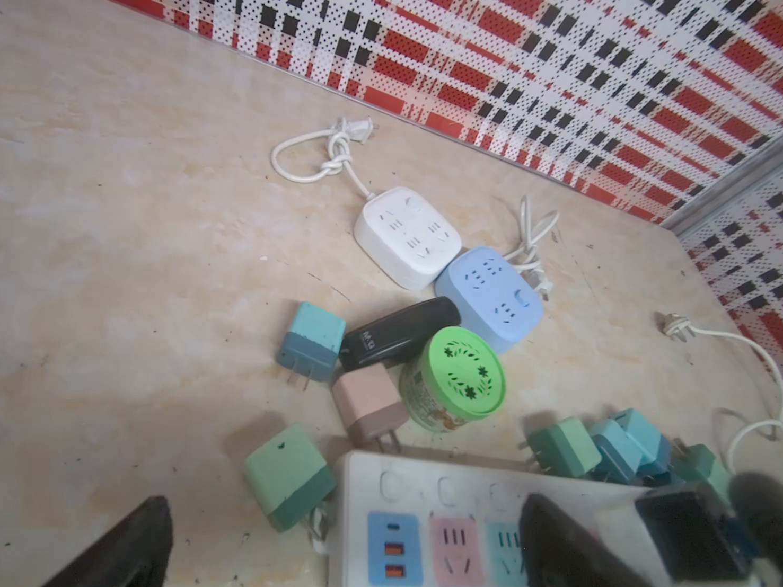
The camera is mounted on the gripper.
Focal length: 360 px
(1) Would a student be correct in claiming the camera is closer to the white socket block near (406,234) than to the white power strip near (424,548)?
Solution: No.
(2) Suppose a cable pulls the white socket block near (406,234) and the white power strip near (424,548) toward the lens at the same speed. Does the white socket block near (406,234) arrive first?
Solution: No.
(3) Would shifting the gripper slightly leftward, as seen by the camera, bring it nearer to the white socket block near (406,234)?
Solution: No.
